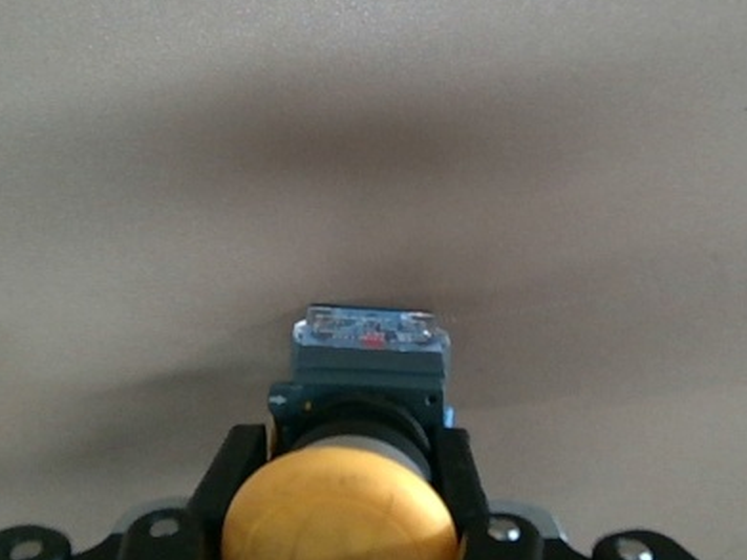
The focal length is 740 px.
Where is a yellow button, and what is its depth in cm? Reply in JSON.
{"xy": [341, 539], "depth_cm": 11.4}
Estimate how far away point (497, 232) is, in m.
0.184
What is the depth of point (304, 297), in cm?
18.6
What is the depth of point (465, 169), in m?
0.181
